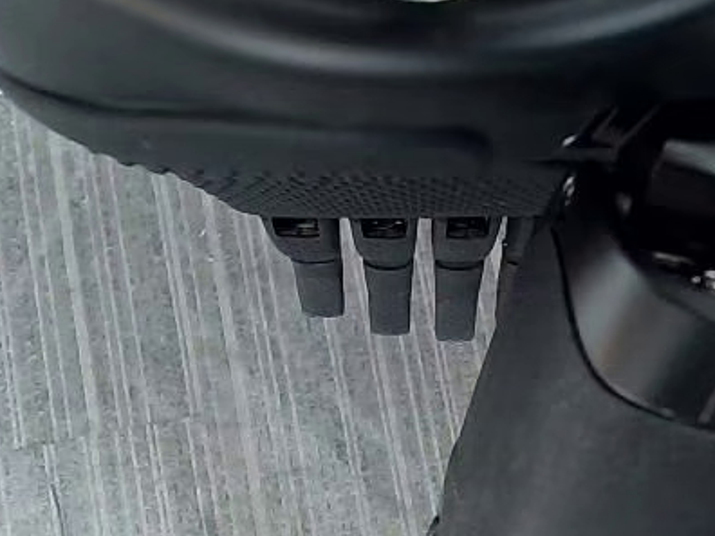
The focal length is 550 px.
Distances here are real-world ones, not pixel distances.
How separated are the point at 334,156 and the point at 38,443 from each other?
685 millimetres

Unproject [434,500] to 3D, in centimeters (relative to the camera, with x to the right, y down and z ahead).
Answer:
(8.0, 24.5, 55.2)

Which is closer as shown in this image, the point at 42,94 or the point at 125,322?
the point at 42,94

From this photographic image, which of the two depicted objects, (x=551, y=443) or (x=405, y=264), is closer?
(x=551, y=443)

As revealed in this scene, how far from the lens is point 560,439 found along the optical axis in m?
0.059

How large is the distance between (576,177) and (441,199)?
0.90 inches

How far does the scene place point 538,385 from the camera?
0.061m

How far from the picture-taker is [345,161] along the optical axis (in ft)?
0.230

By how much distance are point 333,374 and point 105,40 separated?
55.1cm

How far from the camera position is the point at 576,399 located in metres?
0.056

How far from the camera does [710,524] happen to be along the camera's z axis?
0.181ft

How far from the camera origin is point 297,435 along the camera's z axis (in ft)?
1.918

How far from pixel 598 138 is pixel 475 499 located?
0.165 ft

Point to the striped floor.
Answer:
(47, 435)

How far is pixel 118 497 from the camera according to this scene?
0.607 meters

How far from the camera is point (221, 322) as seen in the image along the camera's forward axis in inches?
24.23

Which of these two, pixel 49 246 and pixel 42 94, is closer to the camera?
pixel 42 94

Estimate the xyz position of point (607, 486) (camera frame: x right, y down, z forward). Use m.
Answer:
(0.028, 0.025, 0.057)
